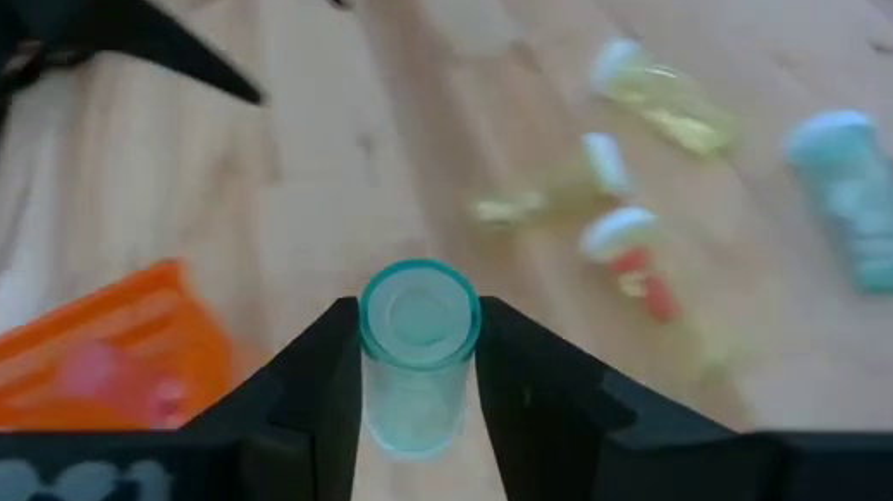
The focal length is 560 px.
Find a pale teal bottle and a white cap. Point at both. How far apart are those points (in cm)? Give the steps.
Pale teal bottle: at (861, 197), depth ≈ 19.2 cm
White cap: at (601, 147), depth ≈ 22.6 cm
Difference in the image plane ≈ 8.0 cm
Depth difference = 22.6 − 19.2 = 3.4 cm
Distance = √(difference in the image plane² + depth difference²) = √(8.0² + 3.4²) = 8.7 cm
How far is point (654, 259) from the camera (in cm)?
22.2
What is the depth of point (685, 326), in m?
0.20
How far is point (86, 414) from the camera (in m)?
0.28
